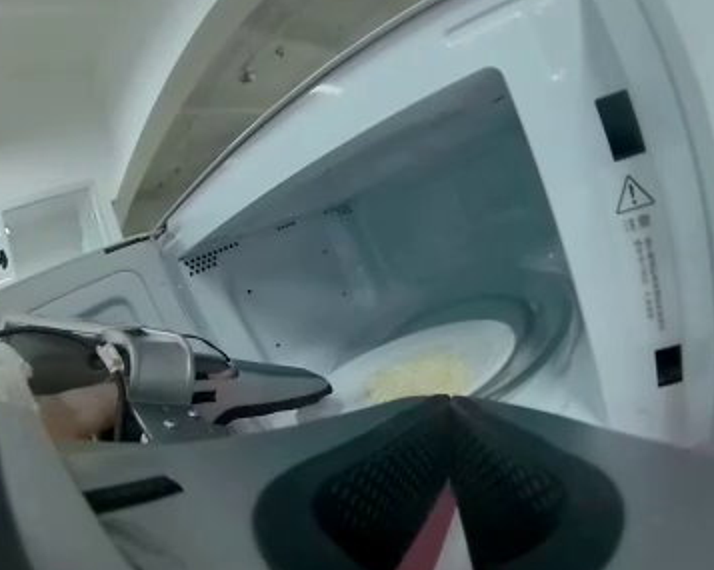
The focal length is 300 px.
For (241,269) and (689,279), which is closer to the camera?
(689,279)

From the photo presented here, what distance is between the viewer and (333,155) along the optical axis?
132mm

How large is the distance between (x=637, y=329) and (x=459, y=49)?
0.414 ft

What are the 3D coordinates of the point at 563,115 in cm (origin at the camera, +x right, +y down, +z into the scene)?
(6.3, -5.4, 7.1)

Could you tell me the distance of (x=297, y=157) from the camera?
0.139 metres

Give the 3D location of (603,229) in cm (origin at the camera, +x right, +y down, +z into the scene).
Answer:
(8.2, -1.7, 7.8)

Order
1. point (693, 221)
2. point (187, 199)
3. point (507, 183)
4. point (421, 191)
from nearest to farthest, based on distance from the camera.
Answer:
point (693, 221) → point (187, 199) → point (507, 183) → point (421, 191)

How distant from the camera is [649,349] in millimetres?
83

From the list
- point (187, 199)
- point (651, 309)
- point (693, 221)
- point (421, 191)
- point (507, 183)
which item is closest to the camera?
point (693, 221)

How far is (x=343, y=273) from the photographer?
43.6 centimetres

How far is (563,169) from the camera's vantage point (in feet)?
0.257

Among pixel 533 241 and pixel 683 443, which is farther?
pixel 533 241

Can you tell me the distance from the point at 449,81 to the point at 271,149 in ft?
0.312

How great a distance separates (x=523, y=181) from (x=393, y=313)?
0.824 feet

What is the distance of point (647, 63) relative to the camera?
0.137 ft

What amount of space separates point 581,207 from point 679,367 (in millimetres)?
84

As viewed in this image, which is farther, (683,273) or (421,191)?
(421,191)

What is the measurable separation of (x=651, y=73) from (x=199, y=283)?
321mm

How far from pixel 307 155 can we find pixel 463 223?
0.882 ft

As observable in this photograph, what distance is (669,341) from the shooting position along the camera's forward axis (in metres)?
0.077

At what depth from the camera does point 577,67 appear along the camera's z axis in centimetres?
6.2

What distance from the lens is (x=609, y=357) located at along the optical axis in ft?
0.309

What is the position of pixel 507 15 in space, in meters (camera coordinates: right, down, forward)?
(0.044, -0.089, 0.067)
